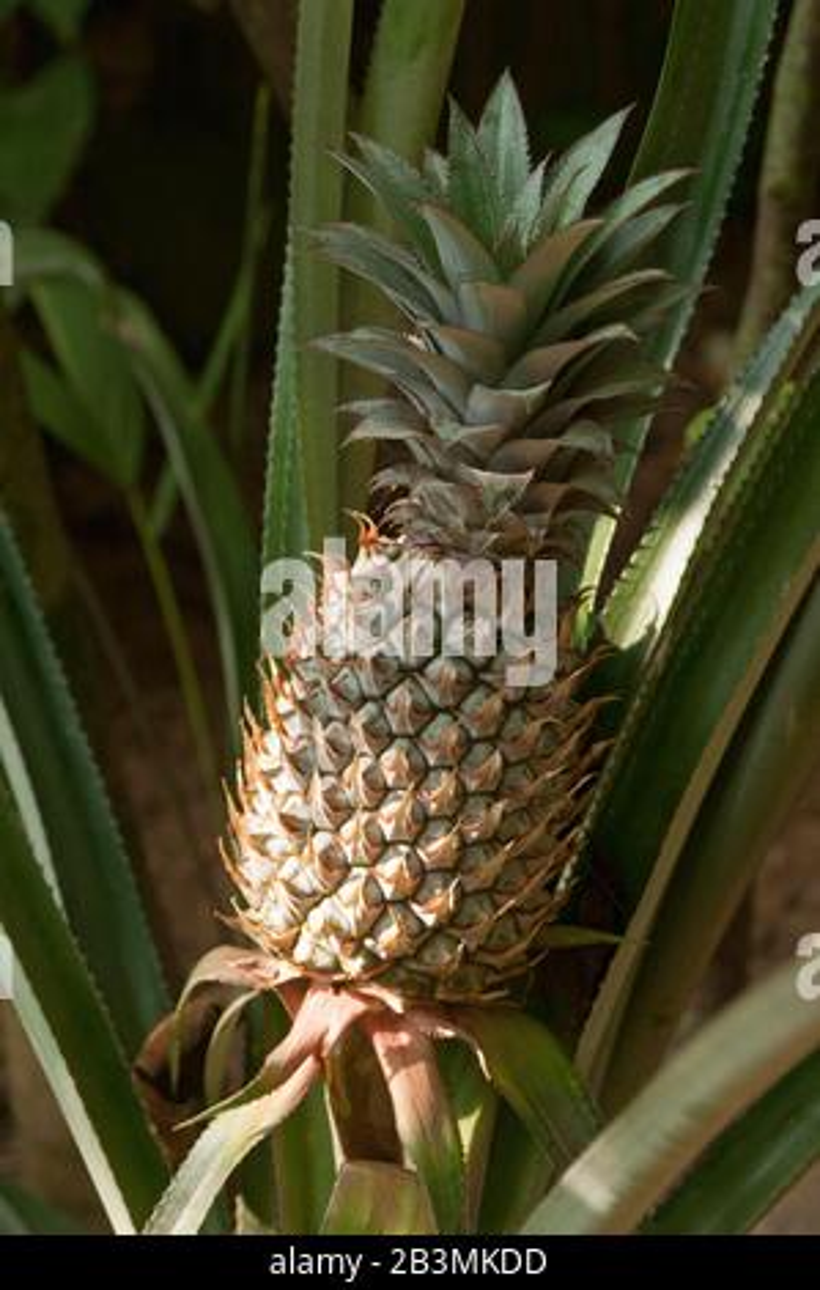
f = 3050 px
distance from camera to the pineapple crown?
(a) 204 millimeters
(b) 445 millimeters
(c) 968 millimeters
(c) 968 millimeters
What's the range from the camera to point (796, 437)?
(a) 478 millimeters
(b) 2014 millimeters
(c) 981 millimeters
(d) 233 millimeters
(c) 981 millimeters
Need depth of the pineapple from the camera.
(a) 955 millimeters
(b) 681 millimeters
(a) 955 millimeters
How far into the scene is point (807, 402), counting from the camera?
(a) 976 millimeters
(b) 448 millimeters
(a) 976 millimeters
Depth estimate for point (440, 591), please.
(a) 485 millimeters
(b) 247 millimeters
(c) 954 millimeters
(c) 954 millimeters
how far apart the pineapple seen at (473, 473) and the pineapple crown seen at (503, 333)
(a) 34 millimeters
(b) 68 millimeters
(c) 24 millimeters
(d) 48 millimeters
(d) 48 millimeters
